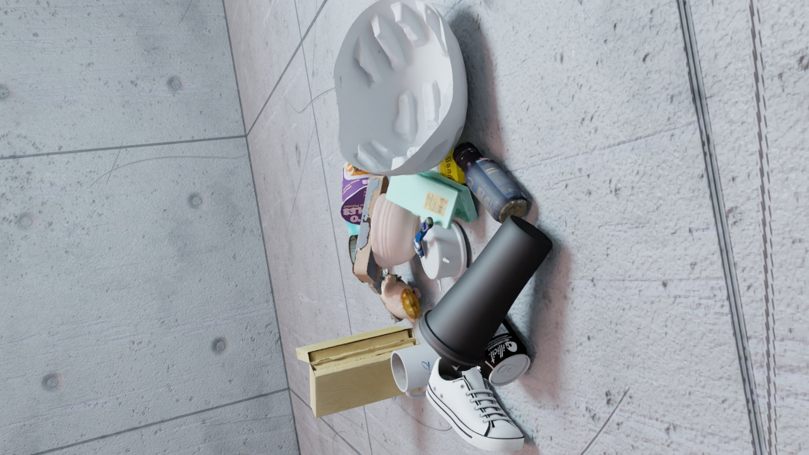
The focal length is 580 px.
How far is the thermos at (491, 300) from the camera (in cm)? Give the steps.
Edge pixels: (528, 222), (440, 357)
Actual span across the line of sight ≈ 22.8 cm
Apparent span = √((528 − 440)² + (357 − 222)²) = 161 px
Distance from the camera = focal length × actual span / apparent span = 580 × 22.8 / 161 = 82.1 cm
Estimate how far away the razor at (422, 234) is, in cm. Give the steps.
Edge pixels: (429, 217), (418, 256)
Actual span across the line of sight ≈ 7.1 cm
Apparent span = √((429 − 418)² + (256 − 217)²) = 41 px
Distance from the camera = focal length × actual span / apparent span = 580 × 7.1 / 41 = 100.4 cm
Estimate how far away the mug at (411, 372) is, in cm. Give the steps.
Edge pixels: (415, 344), (415, 395)
Actual span across the line of sight ≈ 10.4 cm
Apparent span = 395 − 344 = 51 px
Distance from the camera = focal length × actual span / apparent span = 580 × 10.4 / 51 = 118.3 cm
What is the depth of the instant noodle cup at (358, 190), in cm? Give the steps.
Edge pixels: (360, 169), (346, 222)
Actual span across the line of sight ≈ 12.4 cm
Apparent span = √((360 − 346)² + (222 − 169)²) = 55 px
Distance from the camera = focal length × actual span / apparent span = 580 × 12.4 / 55 = 130.8 cm
